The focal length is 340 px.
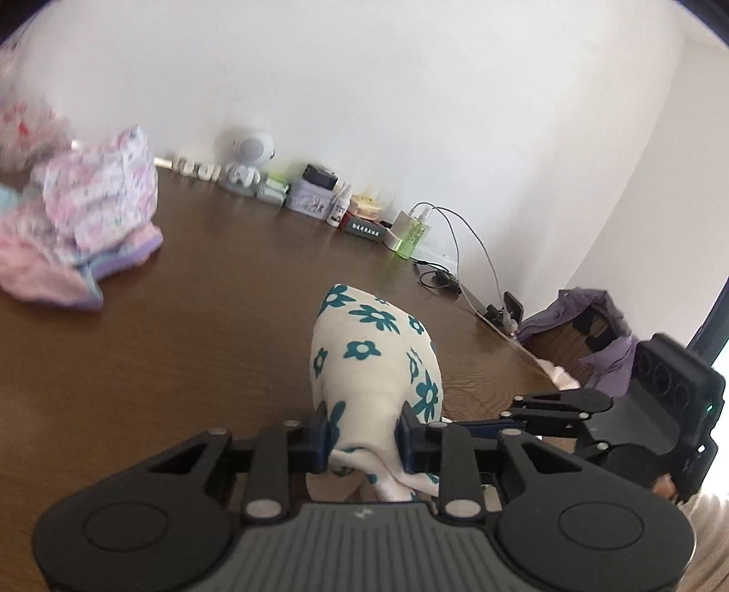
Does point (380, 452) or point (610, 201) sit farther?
point (610, 201)

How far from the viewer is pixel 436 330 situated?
48.4 cm

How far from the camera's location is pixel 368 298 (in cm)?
19.0

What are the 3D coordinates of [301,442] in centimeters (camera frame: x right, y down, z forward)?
(-1.9, 3.5, 9.9)

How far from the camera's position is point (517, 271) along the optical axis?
1113 millimetres

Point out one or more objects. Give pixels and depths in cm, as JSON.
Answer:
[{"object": "brown table", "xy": [182, 364], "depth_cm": 21.1}, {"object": "purple jacket", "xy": [617, 364], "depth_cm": 75.4}]

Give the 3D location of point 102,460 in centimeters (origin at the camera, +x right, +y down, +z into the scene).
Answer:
(-13.6, 6.9, 12.7)

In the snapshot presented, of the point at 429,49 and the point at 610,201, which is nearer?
the point at 429,49

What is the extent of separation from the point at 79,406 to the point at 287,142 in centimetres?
65.6

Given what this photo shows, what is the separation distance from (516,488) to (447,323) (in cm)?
47.5

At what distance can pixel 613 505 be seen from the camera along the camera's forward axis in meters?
0.049

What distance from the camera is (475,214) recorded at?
0.904m

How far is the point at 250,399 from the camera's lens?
0.725 feet

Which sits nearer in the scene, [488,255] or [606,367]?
[606,367]

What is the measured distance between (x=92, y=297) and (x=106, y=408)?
0.092m

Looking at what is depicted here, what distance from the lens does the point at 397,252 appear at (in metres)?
0.743

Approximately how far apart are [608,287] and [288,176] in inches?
49.81

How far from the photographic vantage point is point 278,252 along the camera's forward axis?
0.441m
